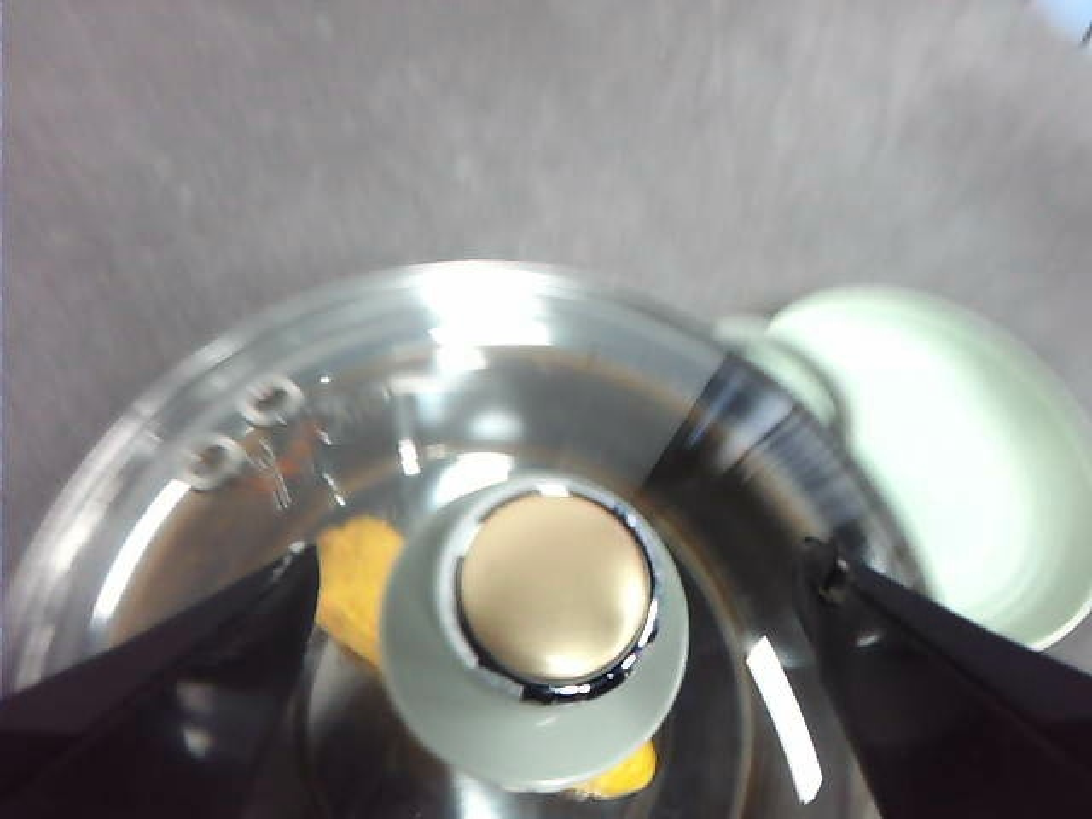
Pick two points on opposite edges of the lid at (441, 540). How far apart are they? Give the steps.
Real size ≈ 24.3 cm
Opposite edges: (34, 540), (900, 540)
Size in the image = 900 - 34 = 866 px
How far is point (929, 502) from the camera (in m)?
0.403
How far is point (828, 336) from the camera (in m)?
0.442
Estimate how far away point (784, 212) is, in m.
0.504
